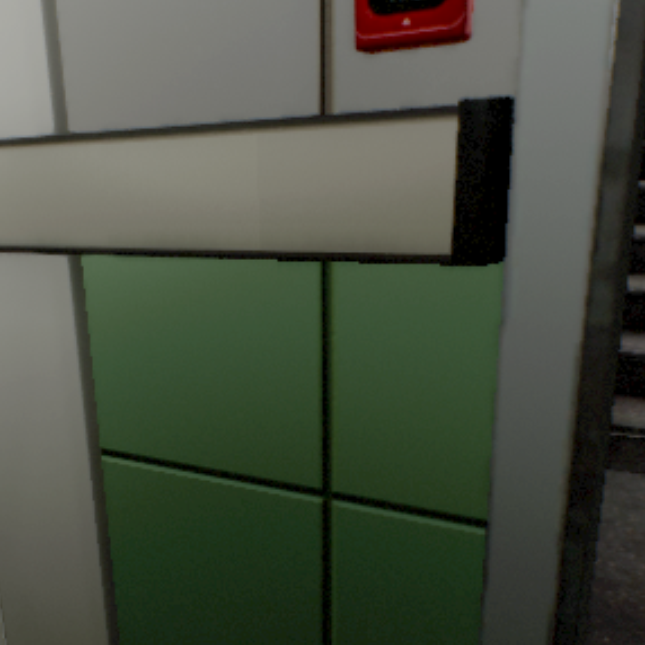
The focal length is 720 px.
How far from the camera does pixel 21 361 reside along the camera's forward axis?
1.21 metres

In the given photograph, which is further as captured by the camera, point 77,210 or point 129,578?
point 129,578

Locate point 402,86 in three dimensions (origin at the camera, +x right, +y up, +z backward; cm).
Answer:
(9, 28, -93)

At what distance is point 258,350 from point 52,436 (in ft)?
1.45

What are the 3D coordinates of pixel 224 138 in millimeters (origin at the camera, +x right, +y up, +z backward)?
(-135, 241, -962)

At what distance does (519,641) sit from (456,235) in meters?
0.55

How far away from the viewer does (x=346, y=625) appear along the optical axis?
44.4 inches

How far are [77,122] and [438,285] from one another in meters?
0.60

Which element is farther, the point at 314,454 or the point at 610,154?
the point at 314,454

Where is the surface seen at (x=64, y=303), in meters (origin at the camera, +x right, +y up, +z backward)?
(-0.43, 0.03, -1.15)

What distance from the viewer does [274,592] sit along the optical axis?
3.81 feet

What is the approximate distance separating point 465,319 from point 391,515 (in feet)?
1.01

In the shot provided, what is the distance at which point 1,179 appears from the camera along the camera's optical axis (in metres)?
1.11

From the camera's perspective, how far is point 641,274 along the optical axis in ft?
10.9

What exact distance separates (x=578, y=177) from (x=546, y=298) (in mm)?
138

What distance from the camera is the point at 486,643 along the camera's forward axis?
1023 mm

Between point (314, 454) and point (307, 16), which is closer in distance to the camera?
point (307, 16)

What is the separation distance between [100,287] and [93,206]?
151mm

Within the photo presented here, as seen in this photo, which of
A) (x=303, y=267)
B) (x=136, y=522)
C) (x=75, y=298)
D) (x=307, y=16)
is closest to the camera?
(x=307, y=16)

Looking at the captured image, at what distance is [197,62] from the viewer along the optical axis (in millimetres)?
1008

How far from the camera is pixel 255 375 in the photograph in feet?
3.56

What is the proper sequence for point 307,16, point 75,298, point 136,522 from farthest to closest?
point 136,522 > point 75,298 > point 307,16

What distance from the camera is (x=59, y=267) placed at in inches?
44.7
